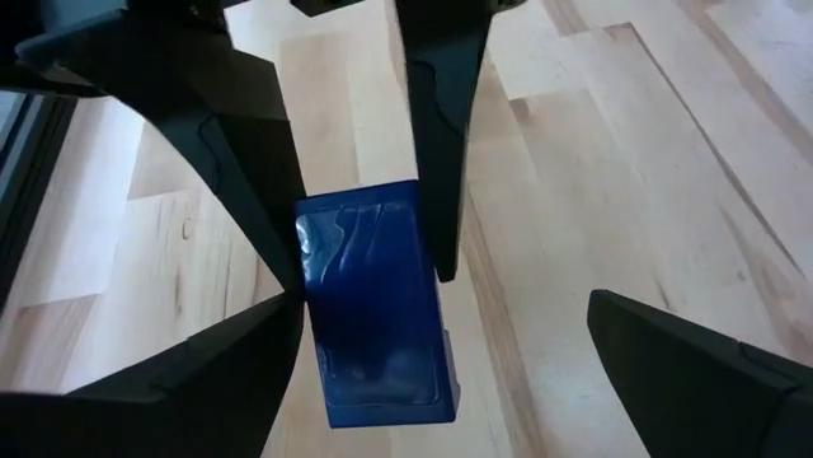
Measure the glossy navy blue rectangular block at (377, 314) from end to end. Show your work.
Real span ≈ 5.9 cm
Opposite edges: (356, 190), (396, 423)
Span in the image = √((396 - 356)² + (423 - 190)²) = 236 px
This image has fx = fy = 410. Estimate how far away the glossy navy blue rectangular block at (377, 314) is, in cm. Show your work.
Depth = focal length · real span / span in the image = 410 · 5.9 / 236 = 10.2 cm
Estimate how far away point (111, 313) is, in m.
0.193
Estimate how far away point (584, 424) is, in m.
0.150
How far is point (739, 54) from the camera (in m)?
0.225
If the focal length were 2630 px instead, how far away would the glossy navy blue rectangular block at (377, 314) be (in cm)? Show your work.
Depth = focal length · real span / span in the image = 2630 · 5.9 / 236 = 65.8 cm
